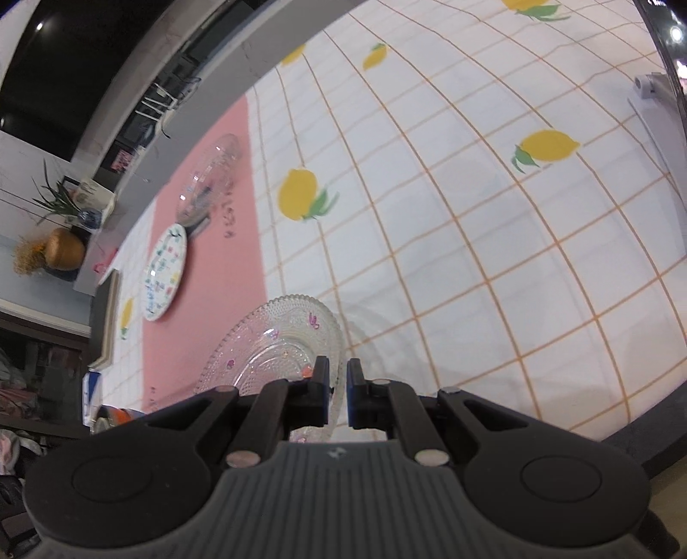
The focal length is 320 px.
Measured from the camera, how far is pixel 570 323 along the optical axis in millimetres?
136

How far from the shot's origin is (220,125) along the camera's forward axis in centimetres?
47.6

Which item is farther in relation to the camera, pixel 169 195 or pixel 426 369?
pixel 169 195

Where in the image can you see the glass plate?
[275,348]

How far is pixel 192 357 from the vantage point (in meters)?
0.326

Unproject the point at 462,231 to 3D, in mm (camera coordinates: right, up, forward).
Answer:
(77, 36, 188)

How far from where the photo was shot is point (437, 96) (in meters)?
0.226

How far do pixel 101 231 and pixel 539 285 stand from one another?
221.1 cm

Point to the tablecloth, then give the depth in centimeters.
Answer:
(472, 241), 18.2 centimeters

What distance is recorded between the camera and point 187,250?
0.402 metres

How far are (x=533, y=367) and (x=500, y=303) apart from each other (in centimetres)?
4.0

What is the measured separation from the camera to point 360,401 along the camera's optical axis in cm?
9.4

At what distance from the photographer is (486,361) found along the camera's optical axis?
0.522 feet

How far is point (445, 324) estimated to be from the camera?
0.180 m

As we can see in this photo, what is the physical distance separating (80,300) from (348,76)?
2.843 meters

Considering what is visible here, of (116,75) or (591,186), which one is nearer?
(591,186)

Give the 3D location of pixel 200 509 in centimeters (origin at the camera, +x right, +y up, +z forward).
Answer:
(-2.3, -3.6, 4.0)

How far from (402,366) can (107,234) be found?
7.063 feet

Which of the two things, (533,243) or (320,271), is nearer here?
(533,243)
